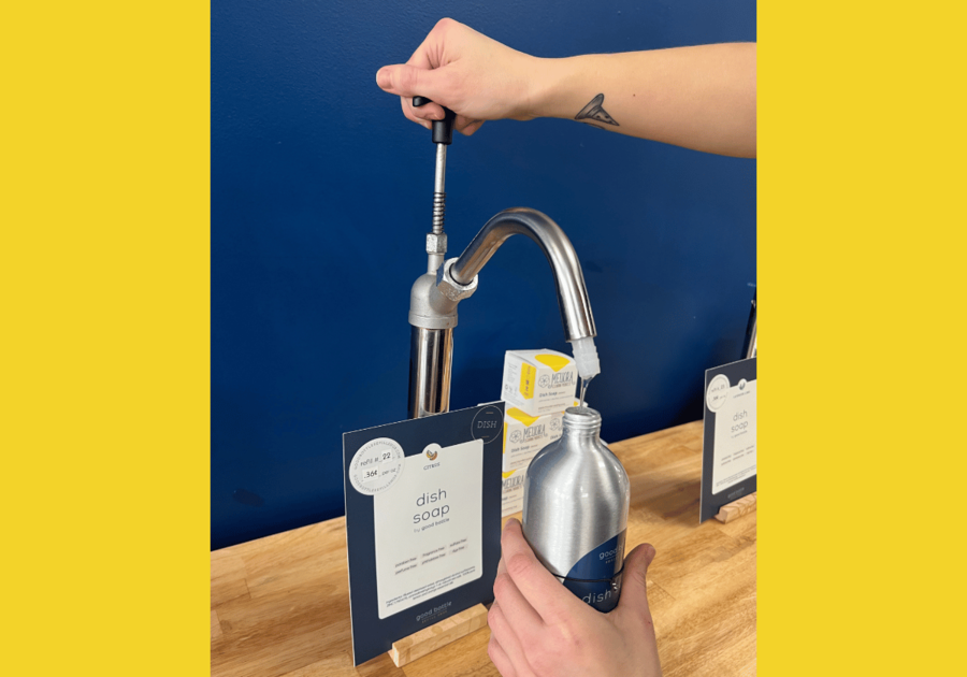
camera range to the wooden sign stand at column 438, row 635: 65 cm
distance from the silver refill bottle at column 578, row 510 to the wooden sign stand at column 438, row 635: 25 cm
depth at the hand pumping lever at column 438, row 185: 64 cm
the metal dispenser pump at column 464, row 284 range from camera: 63 cm
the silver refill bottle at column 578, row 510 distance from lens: 48 cm
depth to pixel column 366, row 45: 80 cm
